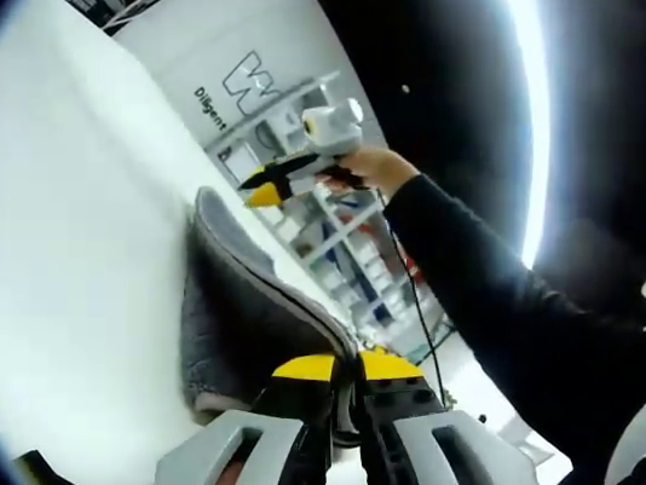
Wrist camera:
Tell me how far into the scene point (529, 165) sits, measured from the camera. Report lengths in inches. 74.0
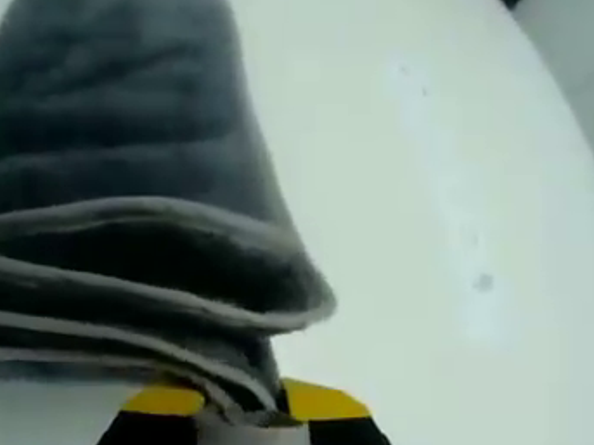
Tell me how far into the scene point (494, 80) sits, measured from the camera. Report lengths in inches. 18.4
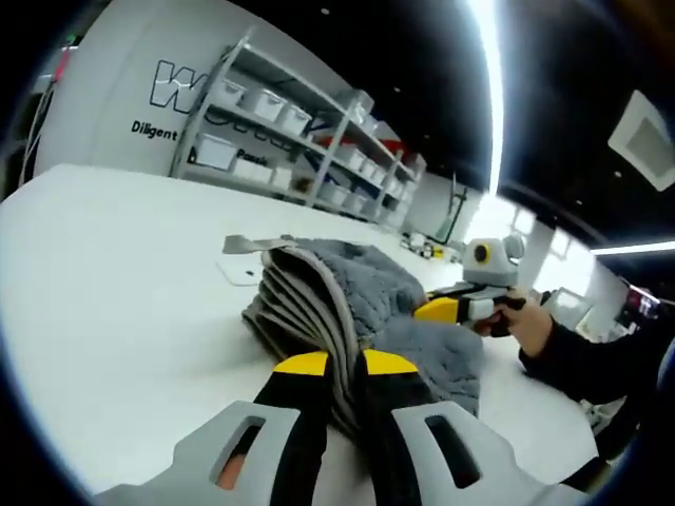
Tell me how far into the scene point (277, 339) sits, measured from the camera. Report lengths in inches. 5.7
